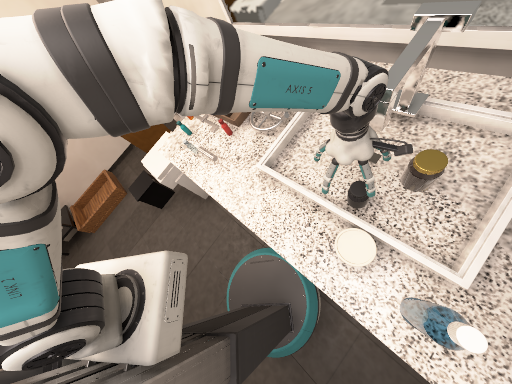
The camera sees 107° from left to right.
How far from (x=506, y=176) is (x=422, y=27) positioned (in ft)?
1.349

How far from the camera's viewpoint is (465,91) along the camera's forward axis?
56.8 centimetres

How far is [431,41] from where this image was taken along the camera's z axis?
1.176 feet

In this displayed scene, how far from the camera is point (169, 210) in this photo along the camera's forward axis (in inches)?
82.81

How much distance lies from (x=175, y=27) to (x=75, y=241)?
3481 mm

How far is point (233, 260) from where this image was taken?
1595 millimetres

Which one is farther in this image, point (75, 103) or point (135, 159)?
point (135, 159)

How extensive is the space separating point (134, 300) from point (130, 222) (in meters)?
2.258

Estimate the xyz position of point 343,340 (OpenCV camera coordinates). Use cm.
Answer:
(52.4, 88.9, 113.7)

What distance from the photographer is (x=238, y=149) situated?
2.727 ft

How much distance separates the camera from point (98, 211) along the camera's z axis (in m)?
2.371

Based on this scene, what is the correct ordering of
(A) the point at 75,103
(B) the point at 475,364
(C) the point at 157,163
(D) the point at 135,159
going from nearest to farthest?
(A) the point at 75,103
(B) the point at 475,364
(C) the point at 157,163
(D) the point at 135,159

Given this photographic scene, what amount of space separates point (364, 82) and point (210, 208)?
5.818 feet

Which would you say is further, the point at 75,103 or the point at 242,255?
the point at 242,255

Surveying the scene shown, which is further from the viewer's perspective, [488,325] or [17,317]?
[488,325]

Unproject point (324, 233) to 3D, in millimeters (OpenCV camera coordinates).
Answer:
(205, 124, 567)

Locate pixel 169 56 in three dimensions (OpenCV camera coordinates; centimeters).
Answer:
(-5.8, -9.1, 12.7)

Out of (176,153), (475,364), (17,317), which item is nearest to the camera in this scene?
(17,317)

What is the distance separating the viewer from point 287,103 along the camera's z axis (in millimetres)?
217

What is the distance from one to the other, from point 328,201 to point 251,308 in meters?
0.820

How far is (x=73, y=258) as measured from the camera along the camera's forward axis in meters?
2.431

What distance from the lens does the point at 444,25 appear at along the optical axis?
36.1 cm

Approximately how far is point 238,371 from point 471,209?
718 mm
